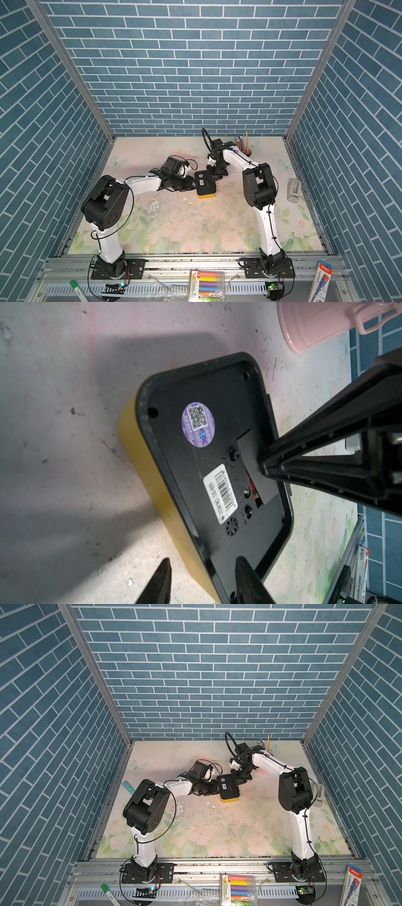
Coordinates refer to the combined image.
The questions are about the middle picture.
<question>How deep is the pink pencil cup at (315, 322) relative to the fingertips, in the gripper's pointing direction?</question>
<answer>17.6 centimetres</answer>
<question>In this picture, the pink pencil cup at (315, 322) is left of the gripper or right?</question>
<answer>right</answer>
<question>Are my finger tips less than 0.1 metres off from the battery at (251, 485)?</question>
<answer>yes</answer>
